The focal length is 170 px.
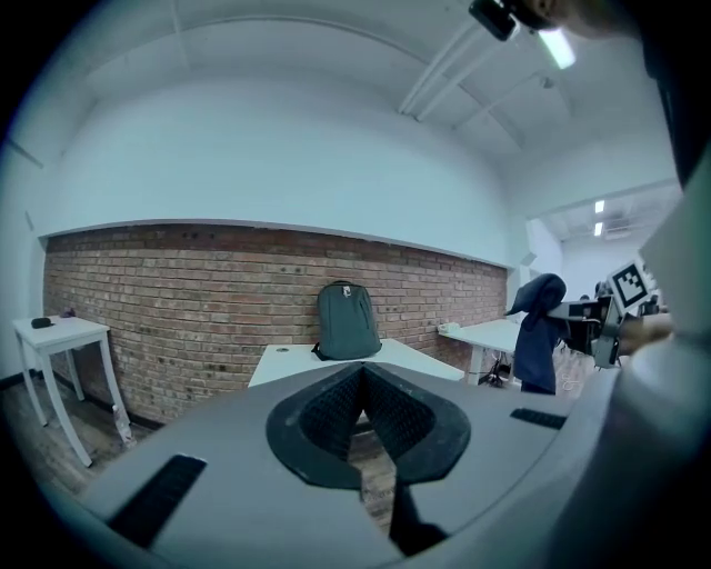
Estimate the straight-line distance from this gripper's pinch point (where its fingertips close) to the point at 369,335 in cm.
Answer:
70.5

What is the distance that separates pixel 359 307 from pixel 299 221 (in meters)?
0.56

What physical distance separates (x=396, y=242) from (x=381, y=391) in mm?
1081

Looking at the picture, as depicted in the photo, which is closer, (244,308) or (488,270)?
(244,308)

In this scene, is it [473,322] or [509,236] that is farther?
[509,236]

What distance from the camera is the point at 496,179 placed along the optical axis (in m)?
1.70

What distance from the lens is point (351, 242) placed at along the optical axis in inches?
42.22

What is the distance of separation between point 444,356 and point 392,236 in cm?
114.3

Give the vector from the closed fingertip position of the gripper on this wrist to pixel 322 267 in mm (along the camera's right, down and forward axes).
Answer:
(-229, -146, 891)

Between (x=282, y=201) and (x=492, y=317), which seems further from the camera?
(x=492, y=317)

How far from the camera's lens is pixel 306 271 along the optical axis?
0.96 meters

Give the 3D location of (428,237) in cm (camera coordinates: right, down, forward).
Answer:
(50.1, -32.8, 113.7)

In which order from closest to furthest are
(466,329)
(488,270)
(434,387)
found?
(434,387), (466,329), (488,270)

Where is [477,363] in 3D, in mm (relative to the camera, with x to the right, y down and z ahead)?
(868, 601, 1006)

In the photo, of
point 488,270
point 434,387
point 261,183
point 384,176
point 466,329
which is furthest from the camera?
point 488,270

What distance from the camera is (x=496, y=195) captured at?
5.375ft

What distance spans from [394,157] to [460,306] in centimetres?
139.7

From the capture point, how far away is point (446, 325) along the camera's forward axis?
1226mm

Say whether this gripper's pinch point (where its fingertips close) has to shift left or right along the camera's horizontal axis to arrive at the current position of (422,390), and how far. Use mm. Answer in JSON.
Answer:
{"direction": "right", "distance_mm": 23}

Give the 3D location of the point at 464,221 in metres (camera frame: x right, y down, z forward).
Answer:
(0.960, -0.552, 1.319)

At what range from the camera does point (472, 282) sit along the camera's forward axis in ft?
4.94

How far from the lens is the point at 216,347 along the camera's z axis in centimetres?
75.0

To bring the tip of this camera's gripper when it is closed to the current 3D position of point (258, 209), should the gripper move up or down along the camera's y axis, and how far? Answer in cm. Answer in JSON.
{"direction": "up", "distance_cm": 43.4}

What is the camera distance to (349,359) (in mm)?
730

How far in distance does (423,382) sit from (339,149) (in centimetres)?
126.1

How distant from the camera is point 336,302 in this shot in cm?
87.1

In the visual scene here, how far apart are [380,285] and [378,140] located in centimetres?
109.0
